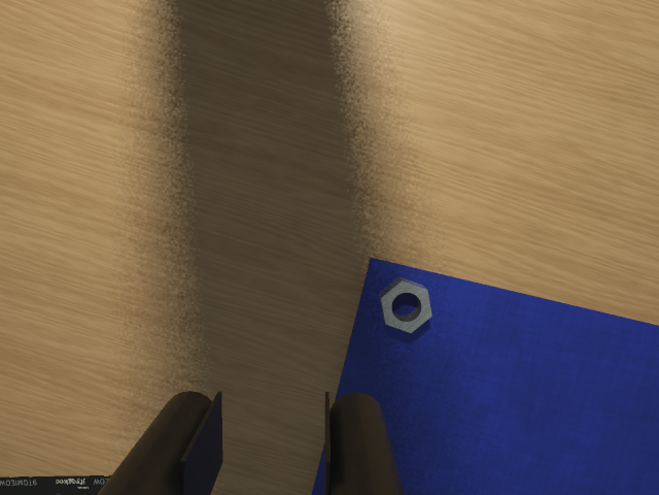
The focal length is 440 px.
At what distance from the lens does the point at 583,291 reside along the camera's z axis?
0.252 m

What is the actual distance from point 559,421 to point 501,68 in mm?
205

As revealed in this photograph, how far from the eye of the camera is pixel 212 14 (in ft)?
0.782

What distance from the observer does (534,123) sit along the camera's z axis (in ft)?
0.794

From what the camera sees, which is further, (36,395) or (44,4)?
(36,395)

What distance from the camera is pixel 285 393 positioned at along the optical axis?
26.2cm

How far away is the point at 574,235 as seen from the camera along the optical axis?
24.9cm

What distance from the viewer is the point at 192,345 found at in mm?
259

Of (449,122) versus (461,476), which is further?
(461,476)

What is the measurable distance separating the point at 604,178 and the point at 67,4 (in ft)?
1.021

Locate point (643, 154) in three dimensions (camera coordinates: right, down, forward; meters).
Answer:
(0.174, -0.052, 0.243)

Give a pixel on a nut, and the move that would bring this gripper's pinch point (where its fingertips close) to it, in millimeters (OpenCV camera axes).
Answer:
(415,315), offset (60, 0, 152)

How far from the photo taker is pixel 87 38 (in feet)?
0.790

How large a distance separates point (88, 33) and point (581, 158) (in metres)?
0.281

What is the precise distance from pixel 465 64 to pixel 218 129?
5.54 inches

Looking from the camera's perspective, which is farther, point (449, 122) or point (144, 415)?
point (144, 415)

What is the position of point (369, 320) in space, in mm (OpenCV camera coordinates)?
(23, 42, 254)

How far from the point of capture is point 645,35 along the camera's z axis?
0.774ft
